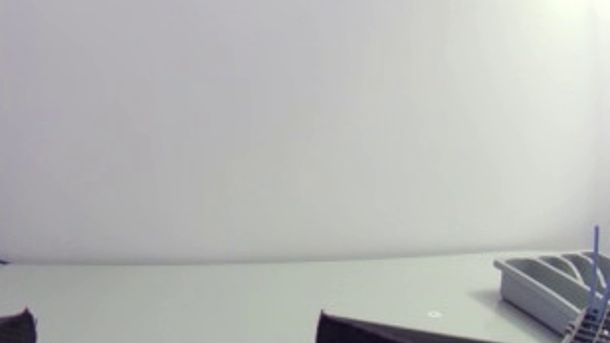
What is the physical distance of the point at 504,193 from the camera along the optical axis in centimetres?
95.4

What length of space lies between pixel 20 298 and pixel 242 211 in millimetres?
405

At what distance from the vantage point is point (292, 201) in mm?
813

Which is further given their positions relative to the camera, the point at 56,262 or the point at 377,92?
the point at 377,92

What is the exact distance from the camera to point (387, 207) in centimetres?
86.9

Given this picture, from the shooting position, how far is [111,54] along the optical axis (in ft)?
2.280

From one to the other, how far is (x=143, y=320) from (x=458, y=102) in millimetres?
724

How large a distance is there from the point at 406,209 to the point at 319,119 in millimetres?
251

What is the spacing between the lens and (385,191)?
0.864 m

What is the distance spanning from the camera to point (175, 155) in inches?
29.36

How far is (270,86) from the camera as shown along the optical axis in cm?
77.9

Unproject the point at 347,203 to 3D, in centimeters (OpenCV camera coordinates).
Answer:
(8.1, 5.8, 84.4)

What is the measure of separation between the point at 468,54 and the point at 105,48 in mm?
711

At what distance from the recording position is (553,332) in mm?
536

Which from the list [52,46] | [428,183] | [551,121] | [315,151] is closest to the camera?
[52,46]

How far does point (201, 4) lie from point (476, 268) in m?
0.696

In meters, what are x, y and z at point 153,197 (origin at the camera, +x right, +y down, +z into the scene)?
(-0.261, 0.044, 0.743)

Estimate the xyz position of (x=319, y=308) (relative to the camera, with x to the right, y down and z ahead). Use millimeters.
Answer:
(26, 187, 607)

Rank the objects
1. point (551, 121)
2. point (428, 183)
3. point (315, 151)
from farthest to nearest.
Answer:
point (551, 121)
point (428, 183)
point (315, 151)

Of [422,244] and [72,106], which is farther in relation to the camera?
[422,244]

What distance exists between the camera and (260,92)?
2.544ft

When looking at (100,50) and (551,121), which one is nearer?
(100,50)

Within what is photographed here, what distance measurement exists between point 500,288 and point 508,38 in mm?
554
